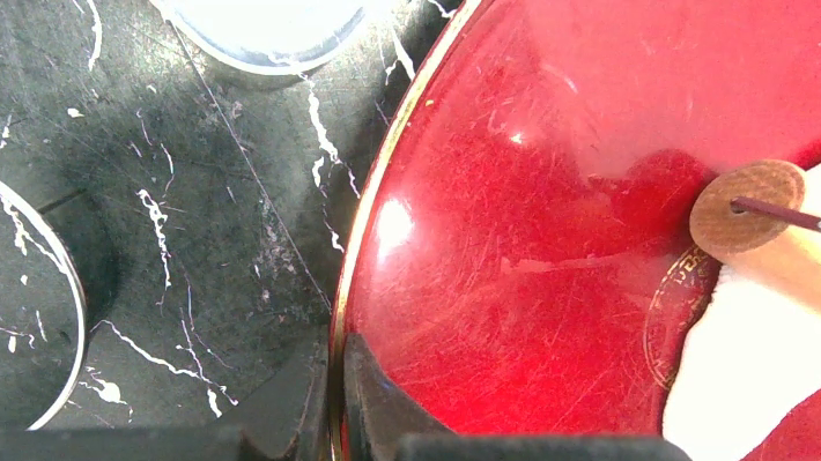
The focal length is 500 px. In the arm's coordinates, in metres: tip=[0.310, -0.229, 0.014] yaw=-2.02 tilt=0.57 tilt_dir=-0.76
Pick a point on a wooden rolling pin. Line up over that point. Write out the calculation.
Wooden rolling pin: at (775, 251)
Going straight down, the gripper lands at: (334, 339)
Gap right in the picture: about 0.119 m
Gap up in the picture: about 0.030 m
Picture right, in the arm's axes = (cos(yaw), sin(yaw)) = (cos(-2.02), sin(-2.02)) = (-0.434, -0.901)
Picture up, in the arm's axes = (-sin(yaw), cos(yaw)) = (0.901, -0.434)
Move = gap right * picture right + gap up * picture up = 0.119 * (-0.434, -0.901) + 0.030 * (0.901, -0.434) = (-0.025, -0.120) m
Goal = tip + move = (0.310, -0.229) + (-0.025, -0.120) = (0.285, -0.349) m
Distance to move = sqrt((-0.025)^2 + (-0.120)^2) = 0.123 m
Already lined up (within 0.02 m)? 0.123 >= 0.02, so no
